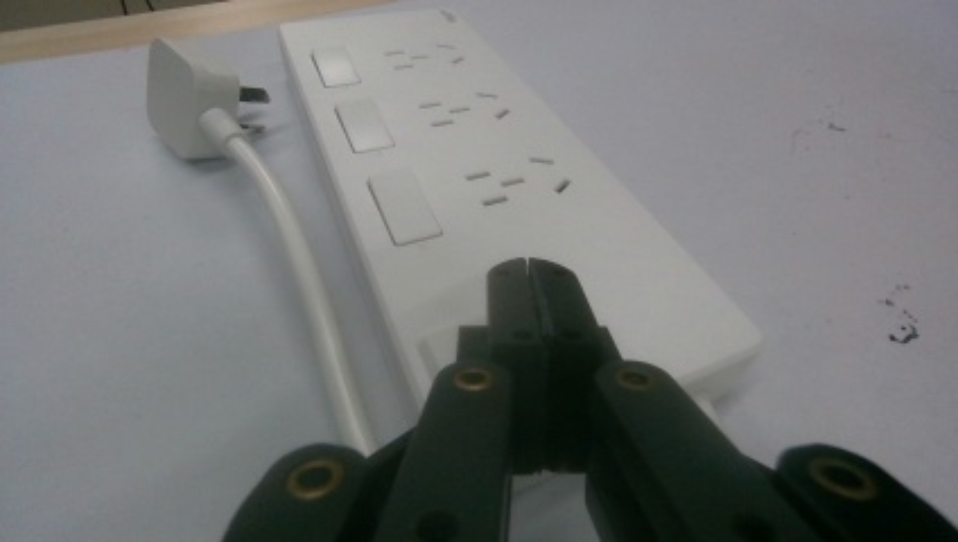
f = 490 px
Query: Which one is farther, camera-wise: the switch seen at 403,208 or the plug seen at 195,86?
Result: the plug
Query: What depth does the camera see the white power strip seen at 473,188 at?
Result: 15.2 cm
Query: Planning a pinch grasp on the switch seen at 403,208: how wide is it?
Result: 1.4 cm
